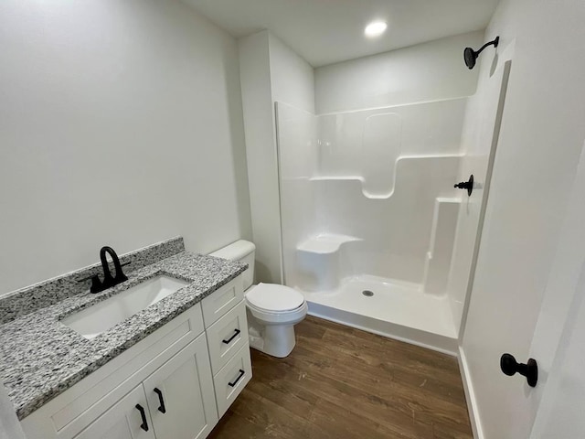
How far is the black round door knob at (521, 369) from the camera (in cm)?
54.4
